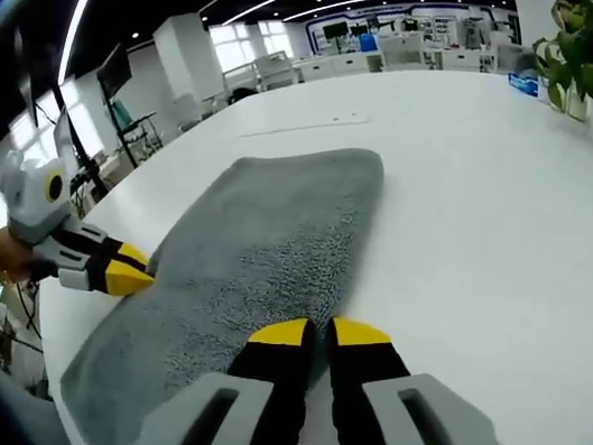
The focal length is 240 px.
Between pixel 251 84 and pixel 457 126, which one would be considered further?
pixel 251 84

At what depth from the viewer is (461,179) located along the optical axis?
181mm

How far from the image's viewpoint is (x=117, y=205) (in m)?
0.451

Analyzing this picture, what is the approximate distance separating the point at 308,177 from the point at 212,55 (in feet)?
16.345

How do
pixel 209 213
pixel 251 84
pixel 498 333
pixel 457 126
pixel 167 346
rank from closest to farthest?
pixel 498 333 < pixel 167 346 < pixel 209 213 < pixel 457 126 < pixel 251 84

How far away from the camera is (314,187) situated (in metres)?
0.194

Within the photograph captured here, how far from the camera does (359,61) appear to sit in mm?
2108

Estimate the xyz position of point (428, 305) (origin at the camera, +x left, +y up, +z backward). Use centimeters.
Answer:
(-7.5, -4.9, -11.4)

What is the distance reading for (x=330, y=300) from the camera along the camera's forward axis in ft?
0.394

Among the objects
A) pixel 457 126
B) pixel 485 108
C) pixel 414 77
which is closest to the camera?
pixel 457 126

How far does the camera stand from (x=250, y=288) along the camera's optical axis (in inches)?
5.51

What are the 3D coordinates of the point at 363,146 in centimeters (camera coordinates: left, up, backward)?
(-8.5, 9.7, -28.1)

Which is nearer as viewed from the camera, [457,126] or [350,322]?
[350,322]

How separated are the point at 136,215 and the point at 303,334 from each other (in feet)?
1.284

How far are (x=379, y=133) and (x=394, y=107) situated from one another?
5.48 inches

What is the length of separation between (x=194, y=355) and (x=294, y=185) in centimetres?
15.6

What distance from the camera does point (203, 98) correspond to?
11.918 feet

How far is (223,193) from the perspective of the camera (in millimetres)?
236

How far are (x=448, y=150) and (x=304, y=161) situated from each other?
168 mm

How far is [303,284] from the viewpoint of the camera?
13.2cm

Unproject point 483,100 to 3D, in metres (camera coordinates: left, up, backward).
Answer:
(-0.383, 0.252, -0.323)

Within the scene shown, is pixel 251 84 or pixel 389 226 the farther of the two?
pixel 251 84

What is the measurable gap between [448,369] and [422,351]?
19 mm
